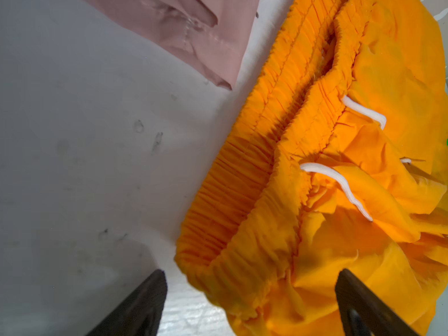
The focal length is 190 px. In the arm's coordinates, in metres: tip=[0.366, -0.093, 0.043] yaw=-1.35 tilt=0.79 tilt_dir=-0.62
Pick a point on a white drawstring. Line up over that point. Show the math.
White drawstring: at (376, 116)
Where the gripper would land: (248, 280)
Offset right in the picture ≈ 0.125 m
Offset up in the picture ≈ 0.093 m
Picture right, in the arm's axes = (cos(yaw), sin(yaw)) = (cos(-1.35), sin(-1.35)) = (0.219, -0.976)
Picture up, in the arm's axes = (-sin(yaw), cos(yaw)) = (0.976, 0.219)
Move = offset right · picture right + offset up · picture up = 0.125 · (0.219, -0.976) + 0.093 · (0.976, 0.219) = (0.118, -0.102) m
Goal = tip + move = (0.366, -0.093) + (0.118, -0.102) = (0.484, -0.195) m
Length of the move = √(0.118² + (-0.102)²) = 0.156 m
Already lined up (within 0.02 m)? 0.156 ≥ 0.02, so no
